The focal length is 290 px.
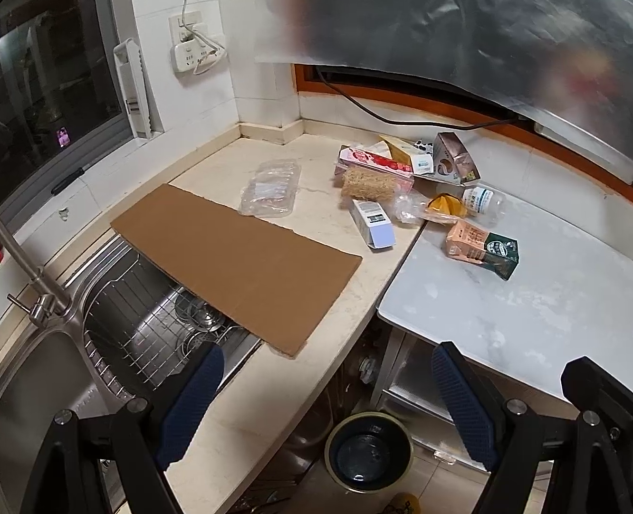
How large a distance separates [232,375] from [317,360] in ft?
0.315

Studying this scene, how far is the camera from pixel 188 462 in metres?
0.226

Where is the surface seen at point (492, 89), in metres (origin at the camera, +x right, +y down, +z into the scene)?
(0.284, -0.279, 0.359)

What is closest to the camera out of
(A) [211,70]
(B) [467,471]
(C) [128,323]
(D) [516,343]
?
(D) [516,343]

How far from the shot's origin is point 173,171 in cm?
61.2

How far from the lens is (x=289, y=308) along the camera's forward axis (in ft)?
1.130

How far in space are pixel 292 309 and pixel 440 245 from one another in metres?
0.238

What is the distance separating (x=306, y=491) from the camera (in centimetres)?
72.2

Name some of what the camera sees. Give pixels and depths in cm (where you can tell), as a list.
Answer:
- pink box (377, 163): 47.3 cm
- orange wrapper (445, 205): 41.4 cm
- dark bin (368, 454): 77.3 cm
- peach-and-green carton (481, 247): 36.0 cm
- clear plastic tray (272, 188)
- sink (42, 397)

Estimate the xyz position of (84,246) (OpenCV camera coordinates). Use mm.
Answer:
(-489, -28, 475)

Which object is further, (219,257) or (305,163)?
(305,163)

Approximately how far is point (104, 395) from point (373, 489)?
66.4 cm

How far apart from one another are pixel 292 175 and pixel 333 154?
0.130m

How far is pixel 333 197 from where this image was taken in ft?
1.663

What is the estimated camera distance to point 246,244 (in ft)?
1.404

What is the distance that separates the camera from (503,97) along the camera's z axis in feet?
1.163

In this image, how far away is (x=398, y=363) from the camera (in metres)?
0.455

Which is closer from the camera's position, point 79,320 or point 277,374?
point 277,374
